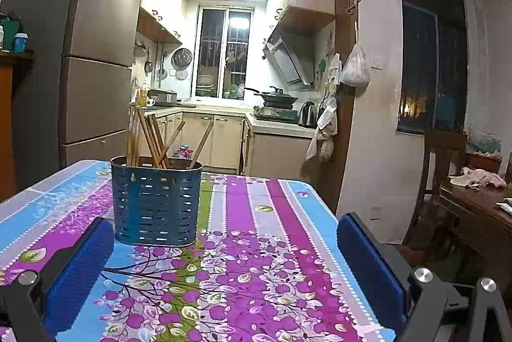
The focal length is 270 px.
6 centimeters wide hole, the blue perforated utensil holder at (156, 203) pass or not
a. Yes
b. No
b
Find the distance between the blue perforated utensil holder at (156, 203) and the camera.
a. 85.3 centimeters
b. 21.1 centimeters
c. 42.4 centimeters
c
